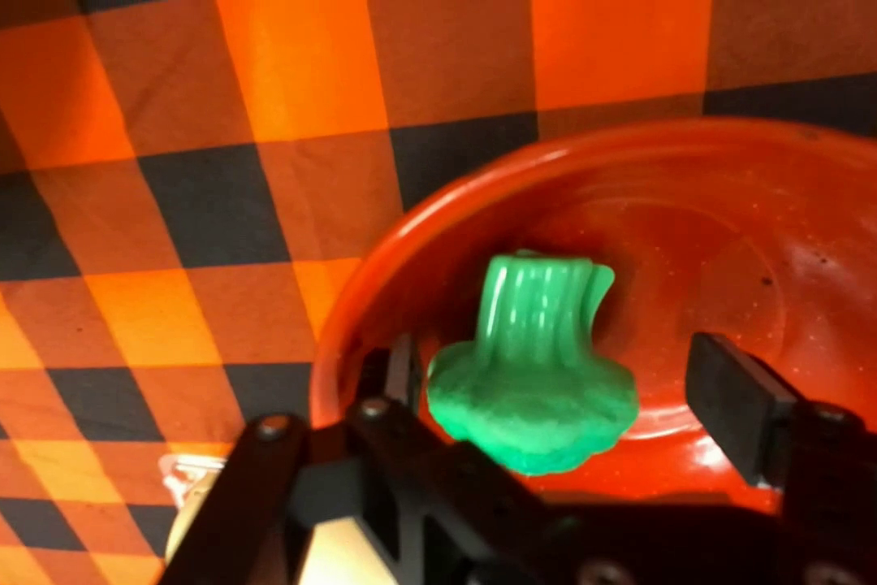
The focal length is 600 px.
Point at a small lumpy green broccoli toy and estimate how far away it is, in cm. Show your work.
Pixel: (529, 396)
Endpoints: (478, 321), (636, 415)
Size in pixels = √((636 - 478)² + (415 - 321)²) = 184 px
Physical size ≈ 4.6 cm
Depth = focal length · physical size / size in pixels = 600 · 4.6 / 184 = 15.0 cm
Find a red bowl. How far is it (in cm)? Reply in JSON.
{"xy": [771, 230], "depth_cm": 15.1}
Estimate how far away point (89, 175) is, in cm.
18.8
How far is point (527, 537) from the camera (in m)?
0.080
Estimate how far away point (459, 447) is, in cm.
10.1
